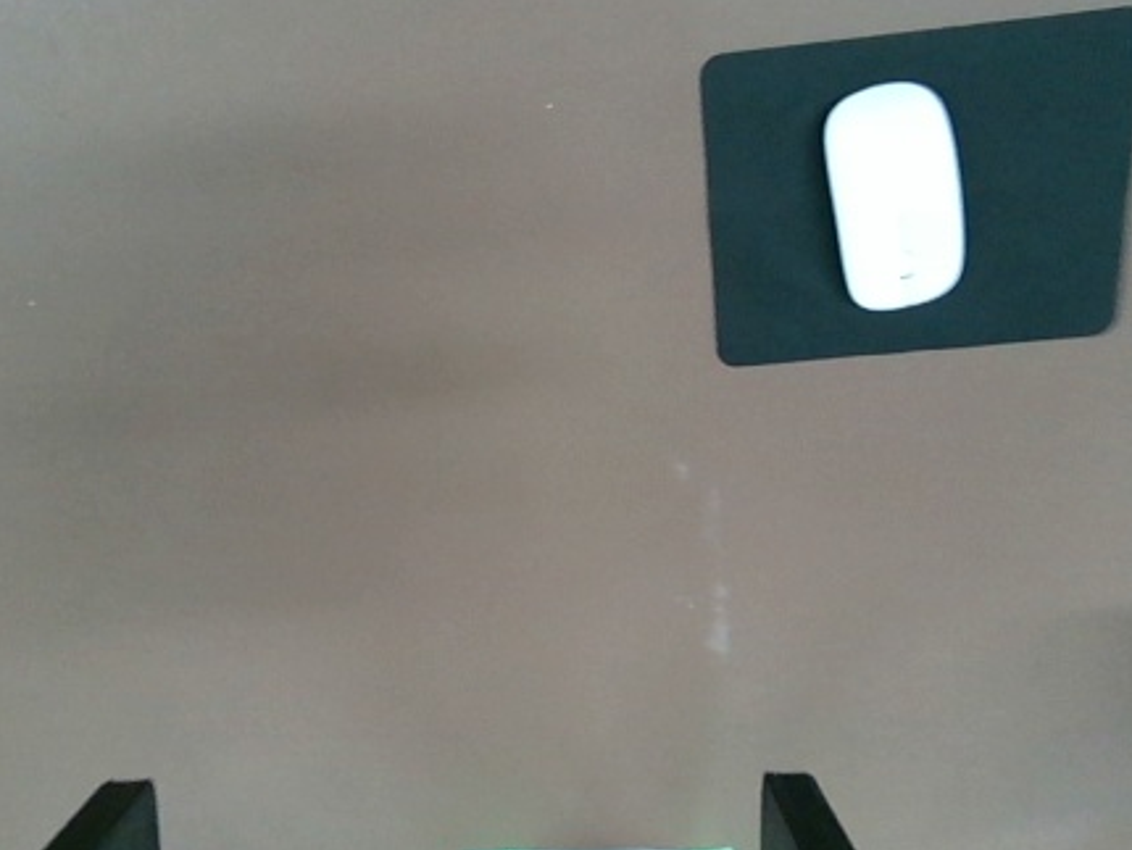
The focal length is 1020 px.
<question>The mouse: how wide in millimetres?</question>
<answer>61</answer>
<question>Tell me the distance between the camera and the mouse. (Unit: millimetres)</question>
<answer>498</answer>
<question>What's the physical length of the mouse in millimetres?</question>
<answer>110</answer>
